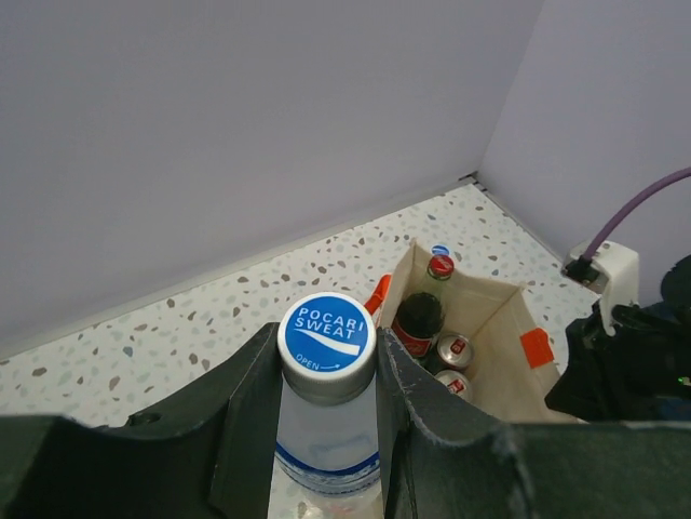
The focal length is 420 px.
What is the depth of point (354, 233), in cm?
87.7
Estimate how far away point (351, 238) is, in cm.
86.7
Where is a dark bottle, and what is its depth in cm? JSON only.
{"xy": [418, 323], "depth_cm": 52.0}
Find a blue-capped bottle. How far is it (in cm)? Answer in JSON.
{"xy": [327, 449], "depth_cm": 15.2}
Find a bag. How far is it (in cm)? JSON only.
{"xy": [512, 373], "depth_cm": 51.3}
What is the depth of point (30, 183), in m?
0.511
